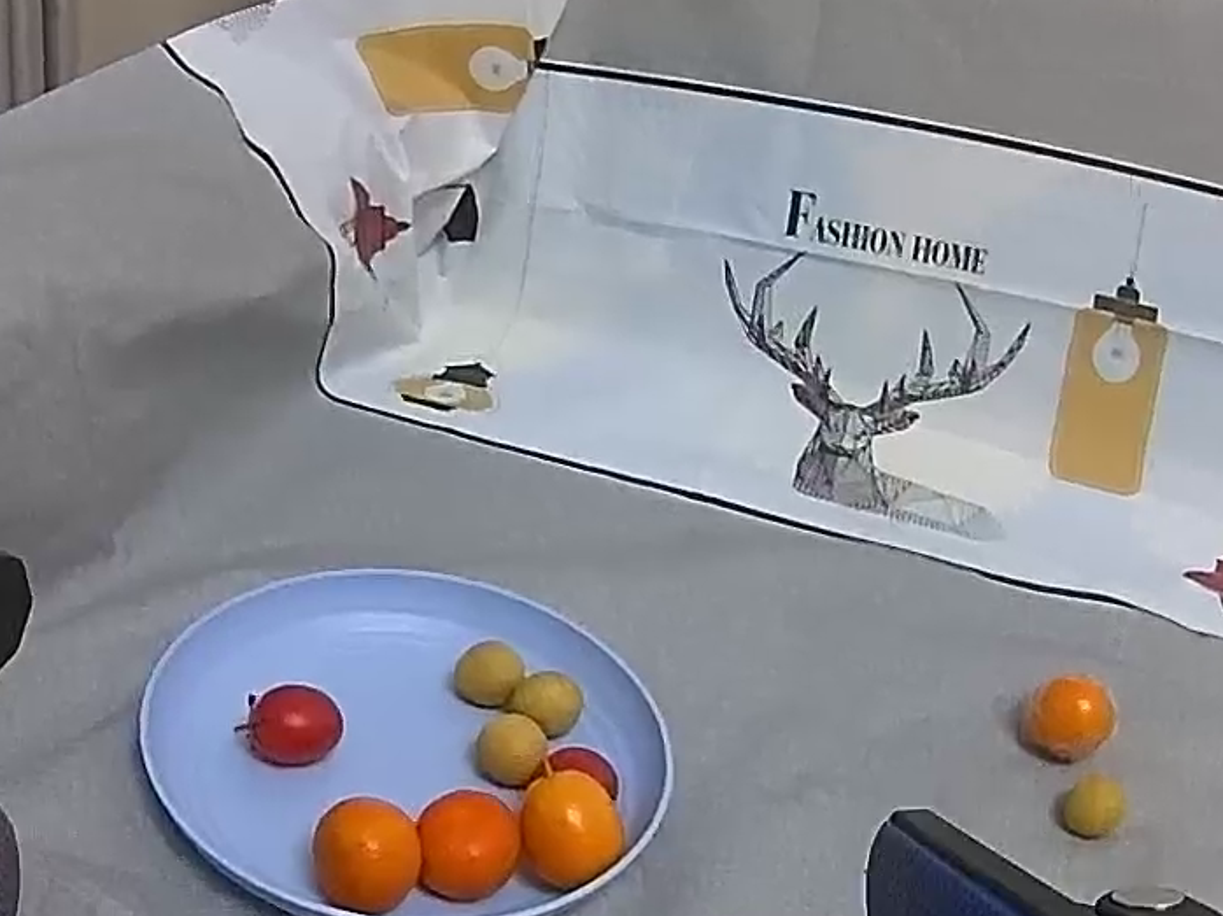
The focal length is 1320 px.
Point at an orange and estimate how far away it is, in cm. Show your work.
Location: (365, 848)
Edges: (367, 797), (367, 913)
Apparent size = 913 - 797 = 116 px
Physical size: about 3.8 cm
Distance = focal length * physical size / apparent size = 1320 * 3.8 / 116 = 43.2 cm
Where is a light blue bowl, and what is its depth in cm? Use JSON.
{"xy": [365, 634], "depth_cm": 54.3}
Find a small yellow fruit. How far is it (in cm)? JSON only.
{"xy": [1094, 801], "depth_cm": 47.4}
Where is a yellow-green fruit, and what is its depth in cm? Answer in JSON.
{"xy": [549, 697], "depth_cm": 50.6}
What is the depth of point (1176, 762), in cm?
51.6
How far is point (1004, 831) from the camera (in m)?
0.48
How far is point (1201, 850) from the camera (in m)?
0.47
